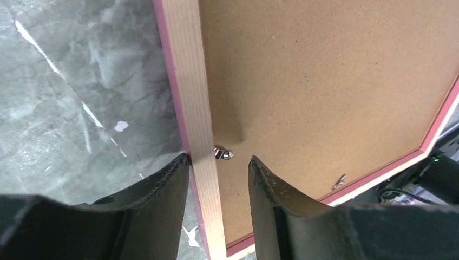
Prompt: how far forward must the claw go to be level with the metal clip at (223, 154)
Use millimetres. Answer in JSON.
Response: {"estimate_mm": 9}

